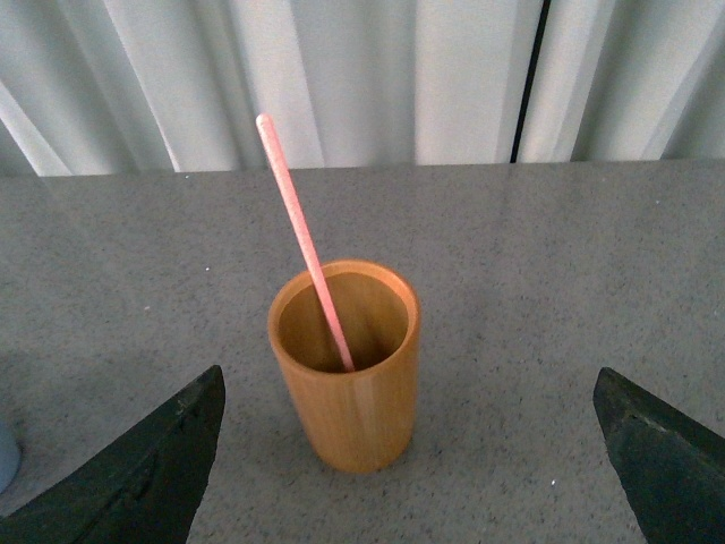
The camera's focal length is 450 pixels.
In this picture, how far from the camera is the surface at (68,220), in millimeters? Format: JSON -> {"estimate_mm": 530}
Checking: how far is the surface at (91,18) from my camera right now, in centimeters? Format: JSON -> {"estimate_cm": 51.0}
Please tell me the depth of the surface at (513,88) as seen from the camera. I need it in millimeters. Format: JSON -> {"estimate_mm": 501}
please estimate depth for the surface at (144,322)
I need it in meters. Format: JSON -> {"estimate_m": 0.413}
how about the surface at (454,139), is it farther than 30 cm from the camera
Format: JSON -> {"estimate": true}
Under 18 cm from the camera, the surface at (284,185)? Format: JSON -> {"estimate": false}
